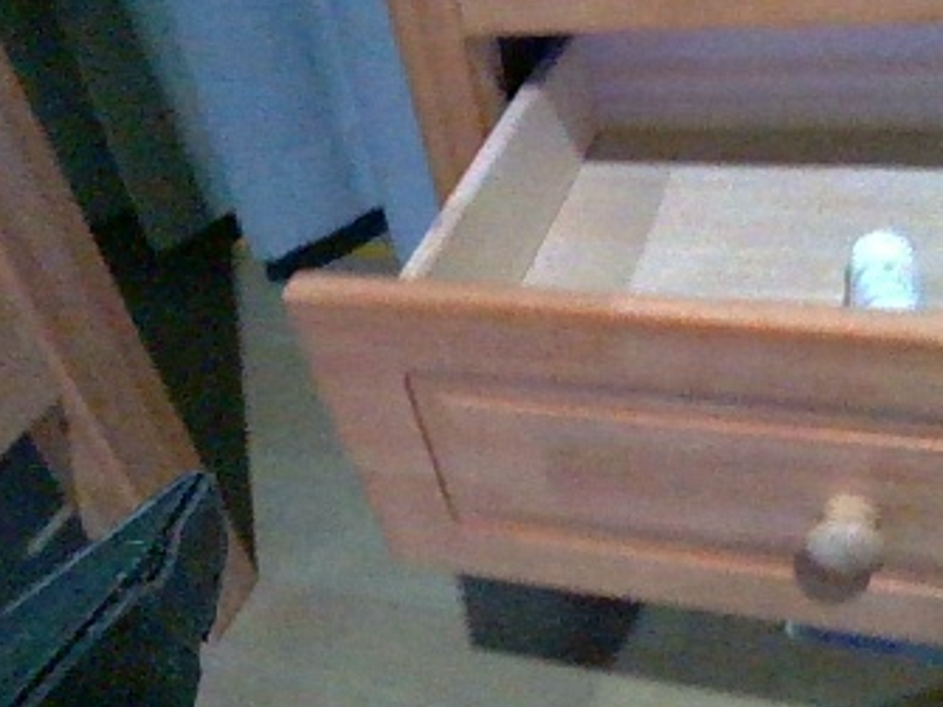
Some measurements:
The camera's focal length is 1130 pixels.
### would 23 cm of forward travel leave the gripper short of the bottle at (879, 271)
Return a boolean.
True

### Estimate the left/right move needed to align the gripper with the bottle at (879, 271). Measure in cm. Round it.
About 11 cm to the right, I think.

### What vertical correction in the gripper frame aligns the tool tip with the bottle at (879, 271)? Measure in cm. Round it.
Go 14 cm down.

